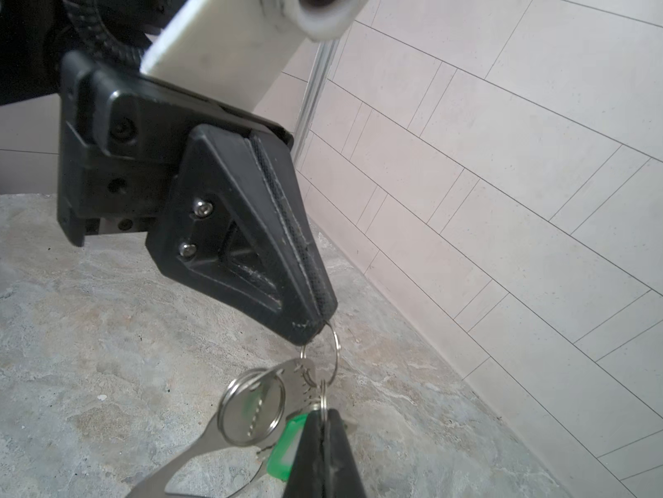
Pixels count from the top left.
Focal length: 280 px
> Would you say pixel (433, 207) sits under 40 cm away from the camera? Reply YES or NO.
NO
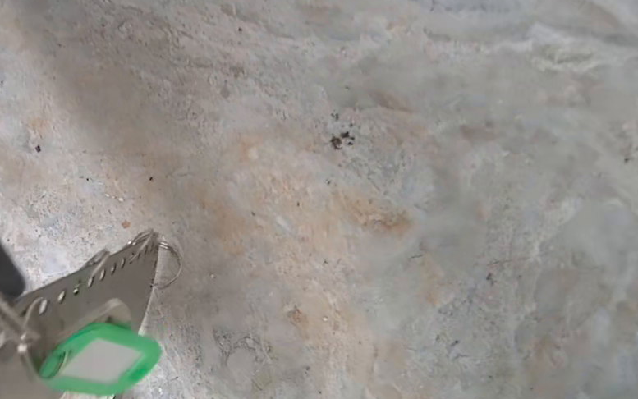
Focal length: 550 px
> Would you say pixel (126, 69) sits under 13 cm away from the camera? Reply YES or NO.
NO
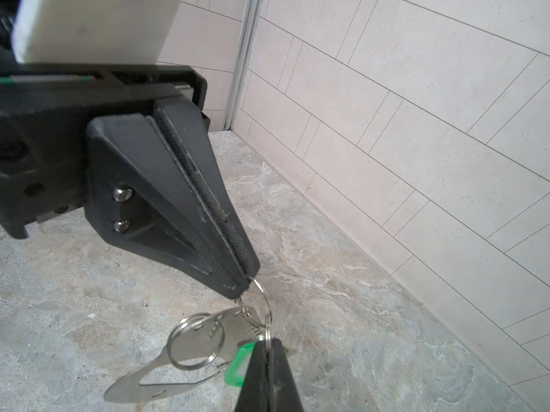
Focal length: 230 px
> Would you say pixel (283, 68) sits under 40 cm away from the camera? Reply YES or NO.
NO
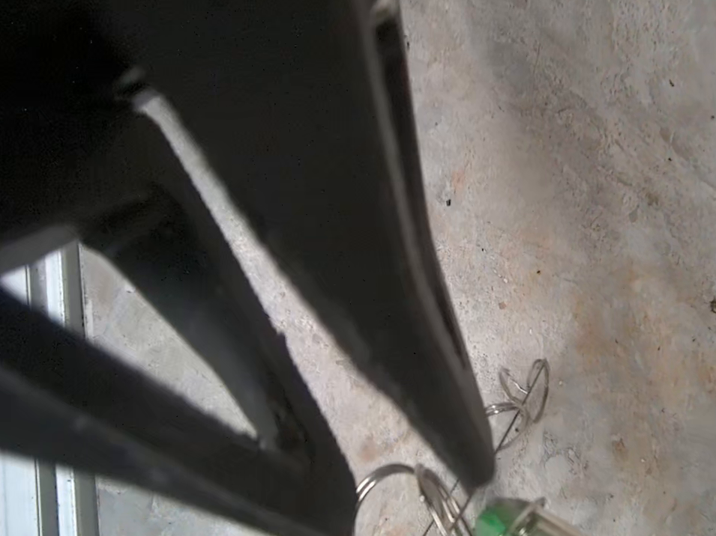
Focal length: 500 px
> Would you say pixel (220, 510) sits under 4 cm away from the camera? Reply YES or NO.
NO
